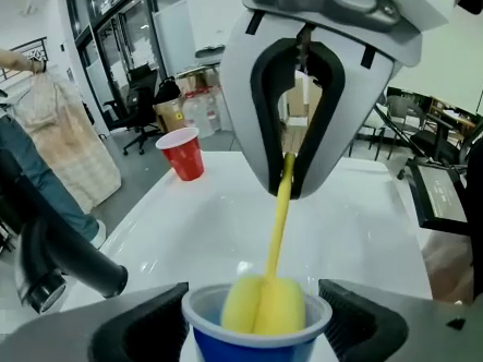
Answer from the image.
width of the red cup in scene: 5.9 centimetres.
